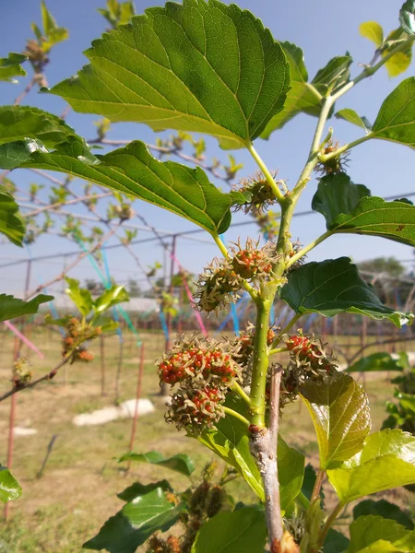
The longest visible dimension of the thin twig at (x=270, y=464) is 0.089 metres.
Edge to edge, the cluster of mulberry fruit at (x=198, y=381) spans 0.038 metres.
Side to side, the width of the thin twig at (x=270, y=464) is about 0.009 metres.
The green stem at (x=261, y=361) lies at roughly 0.304 metres from the camera.
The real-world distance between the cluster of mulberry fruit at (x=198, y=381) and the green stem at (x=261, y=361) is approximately 0.037 metres.
